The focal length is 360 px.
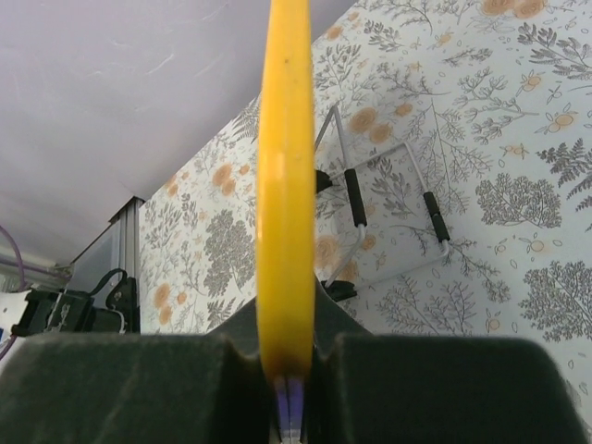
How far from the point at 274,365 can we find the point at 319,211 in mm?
388

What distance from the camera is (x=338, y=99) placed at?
51.9cm

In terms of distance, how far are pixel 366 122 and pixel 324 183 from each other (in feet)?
0.323

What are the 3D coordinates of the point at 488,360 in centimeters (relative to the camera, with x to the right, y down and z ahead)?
(1.8, 1.2, 3.3)

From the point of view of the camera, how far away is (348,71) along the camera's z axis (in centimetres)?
53.3

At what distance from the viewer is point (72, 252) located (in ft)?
2.784

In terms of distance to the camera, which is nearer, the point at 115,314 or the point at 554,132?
the point at 554,132

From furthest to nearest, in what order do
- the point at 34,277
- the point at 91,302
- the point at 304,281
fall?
the point at 34,277, the point at 91,302, the point at 304,281

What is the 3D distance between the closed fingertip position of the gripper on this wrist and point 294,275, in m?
0.092

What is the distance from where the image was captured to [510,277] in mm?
293

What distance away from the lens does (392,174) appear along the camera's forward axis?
407mm

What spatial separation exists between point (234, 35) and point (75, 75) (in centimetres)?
26.9

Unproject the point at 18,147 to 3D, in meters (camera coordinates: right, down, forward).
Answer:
(-0.497, -0.140, 0.641)

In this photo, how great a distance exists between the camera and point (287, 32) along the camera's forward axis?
71 millimetres

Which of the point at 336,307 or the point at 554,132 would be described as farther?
the point at 554,132

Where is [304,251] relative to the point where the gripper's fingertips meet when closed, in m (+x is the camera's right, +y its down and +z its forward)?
(0.003, -0.015, -0.092)

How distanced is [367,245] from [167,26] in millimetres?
482

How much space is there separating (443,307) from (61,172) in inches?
28.39

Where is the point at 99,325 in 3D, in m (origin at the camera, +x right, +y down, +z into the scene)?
(-0.303, 0.152, 0.554)

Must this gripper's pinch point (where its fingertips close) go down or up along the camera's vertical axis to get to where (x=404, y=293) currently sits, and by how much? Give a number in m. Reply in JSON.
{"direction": "down", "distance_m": 0.044}

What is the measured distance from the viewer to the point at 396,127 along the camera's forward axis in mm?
433

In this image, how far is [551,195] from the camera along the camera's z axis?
0.300 metres

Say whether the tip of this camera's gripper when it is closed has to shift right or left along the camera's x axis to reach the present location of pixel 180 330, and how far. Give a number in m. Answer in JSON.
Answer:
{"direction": "left", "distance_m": 0.162}

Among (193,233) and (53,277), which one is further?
(53,277)

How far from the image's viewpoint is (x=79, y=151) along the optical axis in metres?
0.679

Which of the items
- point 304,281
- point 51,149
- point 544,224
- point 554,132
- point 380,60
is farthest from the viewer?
point 51,149

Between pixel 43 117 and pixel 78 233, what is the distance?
0.288m
